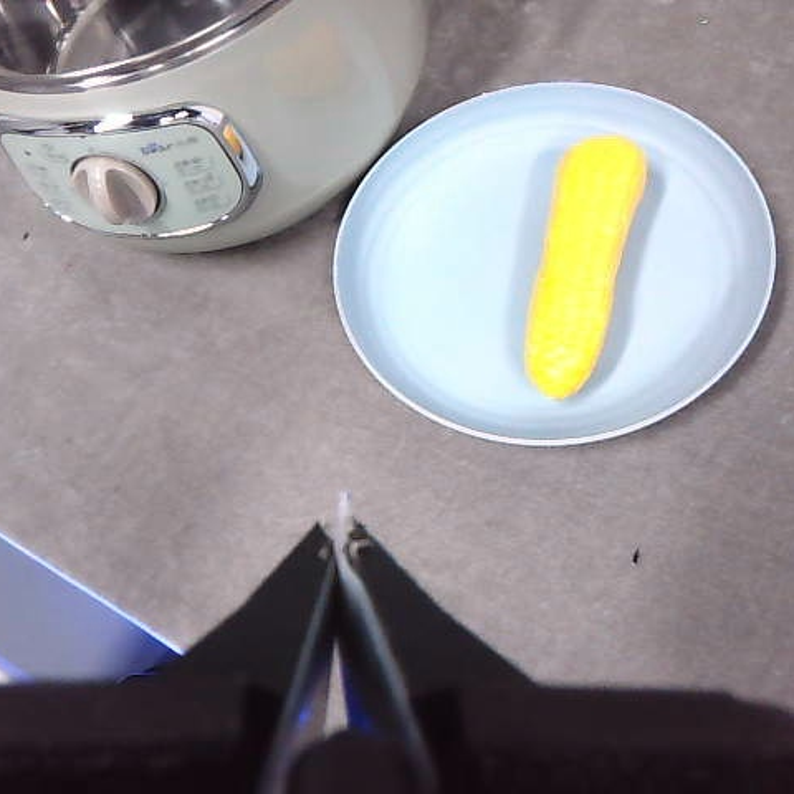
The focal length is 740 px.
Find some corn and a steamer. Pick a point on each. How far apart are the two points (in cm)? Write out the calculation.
Corn: at (586, 263), depth ≈ 33.3 cm
Steamer: at (293, 118), depth ≈ 34.2 cm
Difference in the image plane ≈ 14.8 cm
Depth difference = 34.2 - 33.3 = 0.9 cm
Total distance = √(difference in the image plane² + depth difference²) = √(14.8² + 0.9²) = 14.8 cm
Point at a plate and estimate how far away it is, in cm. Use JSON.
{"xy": [427, 280], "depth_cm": 38.3}
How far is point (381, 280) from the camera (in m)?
0.387
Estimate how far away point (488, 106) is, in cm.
40.0
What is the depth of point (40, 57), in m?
0.423
